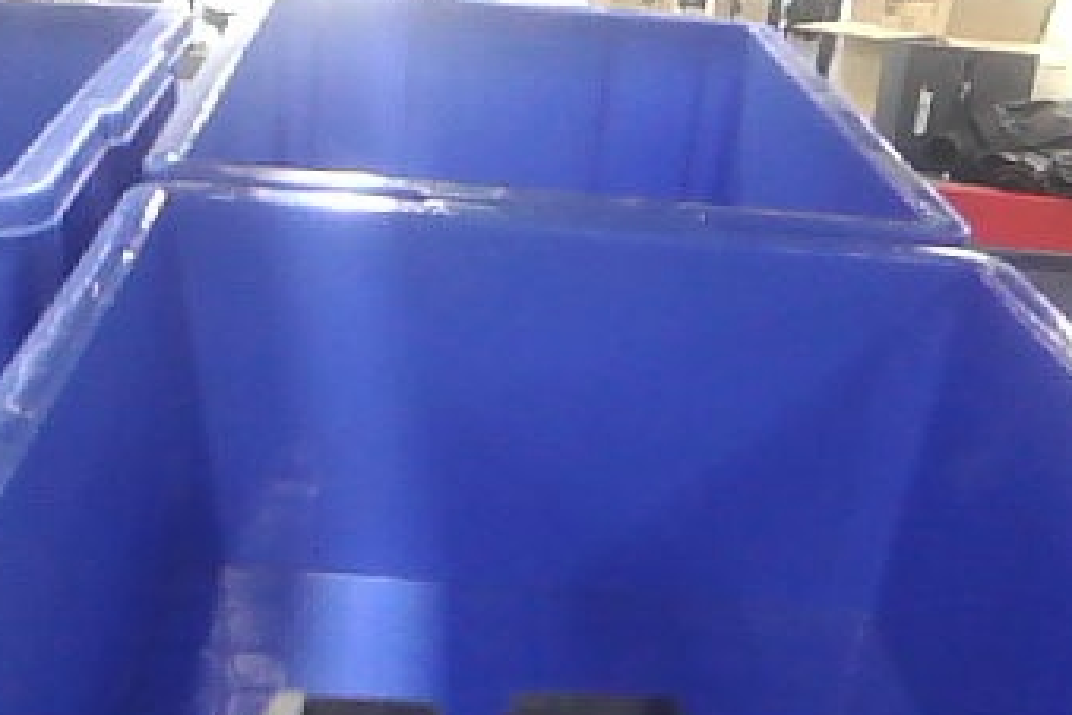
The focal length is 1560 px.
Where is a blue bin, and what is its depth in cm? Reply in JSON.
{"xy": [400, 96], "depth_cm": 106.7}
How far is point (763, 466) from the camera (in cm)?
65.6
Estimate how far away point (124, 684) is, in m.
0.557
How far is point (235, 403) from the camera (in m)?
0.650
